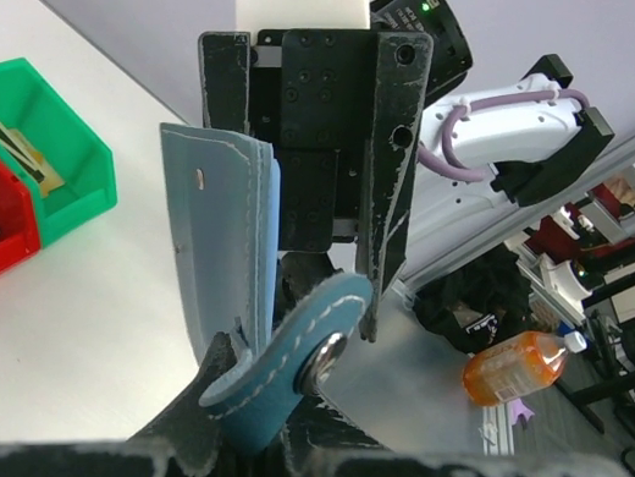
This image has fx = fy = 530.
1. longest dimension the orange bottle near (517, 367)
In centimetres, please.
approx. 20.6 cm
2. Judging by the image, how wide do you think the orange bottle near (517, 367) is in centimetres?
approx. 8.9 cm
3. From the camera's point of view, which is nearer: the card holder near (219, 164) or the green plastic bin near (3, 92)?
the card holder
